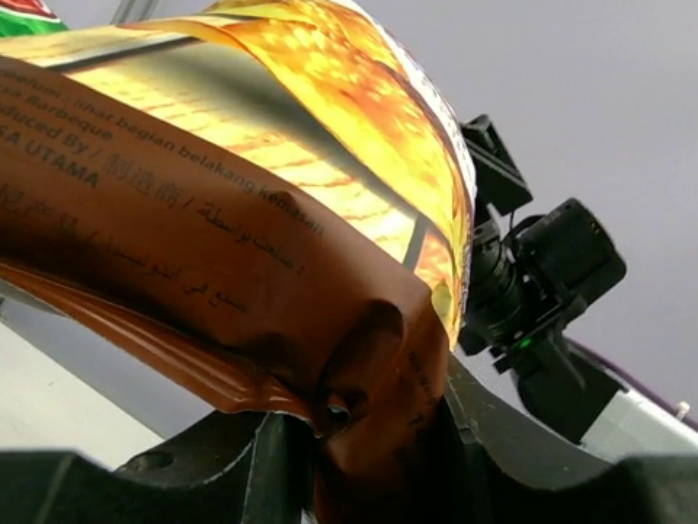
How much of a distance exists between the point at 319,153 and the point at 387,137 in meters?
0.025

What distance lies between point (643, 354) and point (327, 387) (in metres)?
0.731

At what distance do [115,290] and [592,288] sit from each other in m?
0.371

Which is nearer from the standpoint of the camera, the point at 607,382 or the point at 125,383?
the point at 607,382

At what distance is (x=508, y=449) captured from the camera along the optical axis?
0.259 feet

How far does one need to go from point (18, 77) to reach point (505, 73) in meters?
0.724

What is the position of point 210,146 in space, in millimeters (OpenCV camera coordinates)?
(-23, -19, 96)

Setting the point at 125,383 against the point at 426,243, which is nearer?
the point at 426,243

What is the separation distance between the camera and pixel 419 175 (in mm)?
126

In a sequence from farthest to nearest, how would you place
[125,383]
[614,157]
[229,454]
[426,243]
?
[125,383]
[614,157]
[426,243]
[229,454]

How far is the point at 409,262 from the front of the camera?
0.332 feet

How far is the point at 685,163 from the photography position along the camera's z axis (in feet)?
2.272

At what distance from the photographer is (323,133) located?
115 mm

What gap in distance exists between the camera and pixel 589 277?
0.391 meters

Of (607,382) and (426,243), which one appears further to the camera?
(607,382)

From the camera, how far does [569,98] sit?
719 millimetres

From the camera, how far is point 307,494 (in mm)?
113

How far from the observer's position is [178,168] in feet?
0.297

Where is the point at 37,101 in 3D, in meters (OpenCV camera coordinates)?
(-0.048, -0.025, 0.091)

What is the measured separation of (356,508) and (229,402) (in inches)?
1.16

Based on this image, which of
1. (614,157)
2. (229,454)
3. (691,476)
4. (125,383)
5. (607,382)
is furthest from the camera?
(125,383)

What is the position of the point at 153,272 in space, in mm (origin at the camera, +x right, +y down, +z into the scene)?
(-29, 2, 85)
